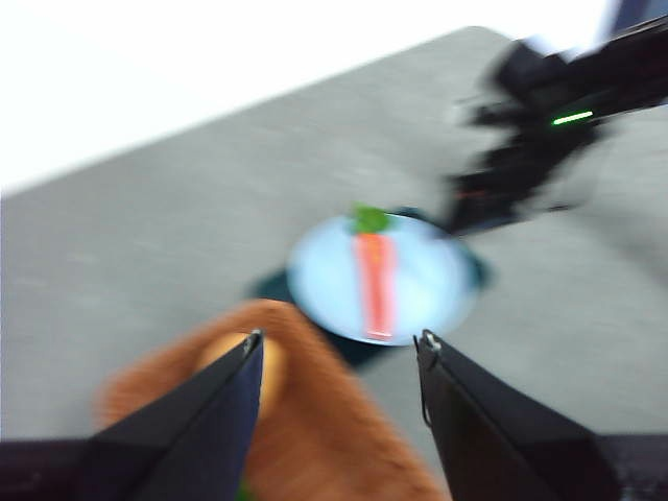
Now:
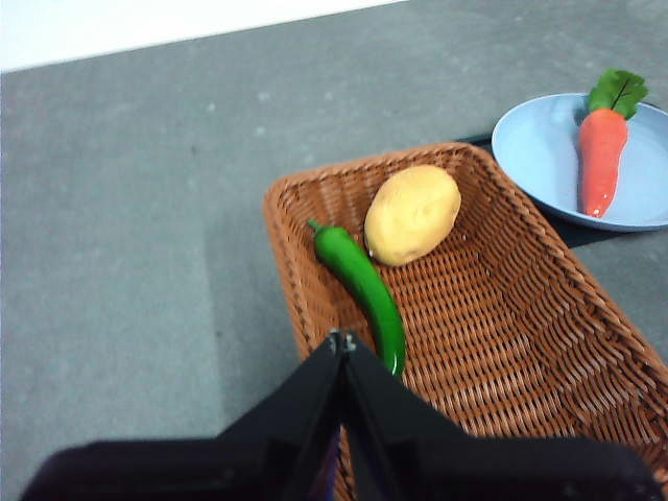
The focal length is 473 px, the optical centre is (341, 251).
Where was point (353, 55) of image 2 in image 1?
[160, 191]
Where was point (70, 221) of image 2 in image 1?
out of view
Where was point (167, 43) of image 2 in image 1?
out of view
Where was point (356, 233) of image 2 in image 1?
hidden
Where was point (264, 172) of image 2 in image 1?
[91, 342]
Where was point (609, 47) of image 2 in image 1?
[374, 149]
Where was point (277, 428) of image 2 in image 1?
on the gripper
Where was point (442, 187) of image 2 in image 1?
hidden
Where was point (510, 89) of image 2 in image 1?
[302, 205]
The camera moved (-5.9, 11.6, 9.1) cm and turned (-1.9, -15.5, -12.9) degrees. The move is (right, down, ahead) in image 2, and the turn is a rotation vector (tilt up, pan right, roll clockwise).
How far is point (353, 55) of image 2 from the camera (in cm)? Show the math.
Same point in image 1: (160, 191)
Lens distortion: small
With the camera's turn undone = (160, 191) rotated by (1.9, 15.5, 12.9) degrees = (313, 156)
Parallax in y = 156 - 55 = 101 px
Pixels from centre = 156 - 251 = -95 px
Depth = (focal length * move down - pixels from centre * move ahead) / parallax = (473 * 11.6 - (-95) * 9.1) / 101 = (5486.8 - (-864.5)) / 101 = 6351.3 / 101 = 62.9 cm
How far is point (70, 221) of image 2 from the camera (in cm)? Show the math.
Same point in image 1: out of view, so can't triangulate
Depth: about 45.6 cm
